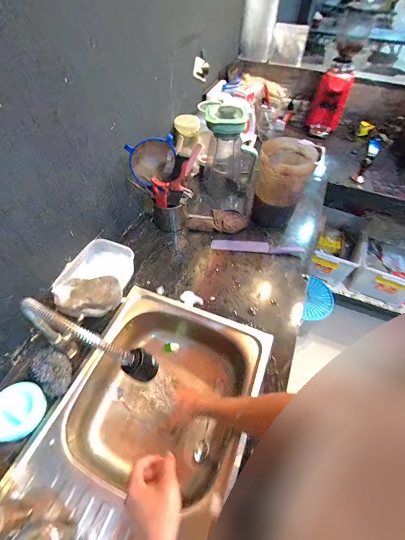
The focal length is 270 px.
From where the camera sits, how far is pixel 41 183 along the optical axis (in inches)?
21.86

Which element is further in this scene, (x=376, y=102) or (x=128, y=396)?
(x=376, y=102)

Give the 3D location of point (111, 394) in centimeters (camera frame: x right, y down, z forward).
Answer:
(-23.5, 32.3, 69.3)

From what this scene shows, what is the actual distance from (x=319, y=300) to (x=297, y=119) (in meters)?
0.991

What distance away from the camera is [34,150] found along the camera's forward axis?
521 millimetres

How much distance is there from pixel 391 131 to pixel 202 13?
110.1cm

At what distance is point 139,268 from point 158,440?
0.451m

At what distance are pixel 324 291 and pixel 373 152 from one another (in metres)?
0.737

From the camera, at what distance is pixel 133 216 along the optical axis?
0.939 meters

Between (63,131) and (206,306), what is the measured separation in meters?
0.520

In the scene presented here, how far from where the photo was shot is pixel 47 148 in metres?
0.538

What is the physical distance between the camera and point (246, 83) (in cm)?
133.7

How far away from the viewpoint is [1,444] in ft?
1.721

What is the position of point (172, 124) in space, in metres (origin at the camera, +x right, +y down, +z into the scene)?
(-0.108, -0.524, 0.965)

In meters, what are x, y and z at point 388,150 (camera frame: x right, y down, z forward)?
(0.824, -0.532, 1.186)

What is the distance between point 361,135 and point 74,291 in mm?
1516

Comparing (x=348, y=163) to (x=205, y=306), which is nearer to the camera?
(x=205, y=306)

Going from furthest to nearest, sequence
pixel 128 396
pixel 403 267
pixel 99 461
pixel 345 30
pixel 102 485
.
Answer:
pixel 345 30 → pixel 403 267 → pixel 128 396 → pixel 99 461 → pixel 102 485

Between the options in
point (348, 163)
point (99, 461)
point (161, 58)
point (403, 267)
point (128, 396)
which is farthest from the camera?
point (403, 267)

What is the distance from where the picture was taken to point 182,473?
1.993ft

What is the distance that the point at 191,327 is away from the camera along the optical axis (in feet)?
2.617

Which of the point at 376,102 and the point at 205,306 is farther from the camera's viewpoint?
the point at 376,102

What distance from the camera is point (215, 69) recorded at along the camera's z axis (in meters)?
1.198
